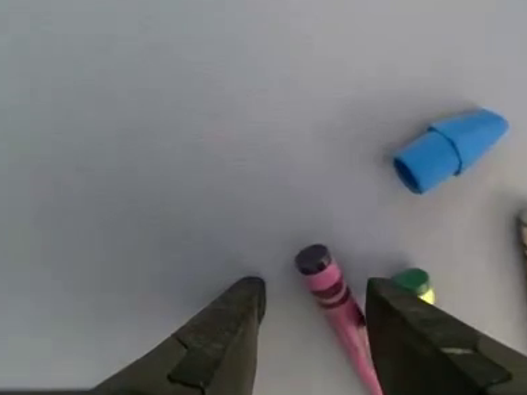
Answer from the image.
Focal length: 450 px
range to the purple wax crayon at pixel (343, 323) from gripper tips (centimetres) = 1
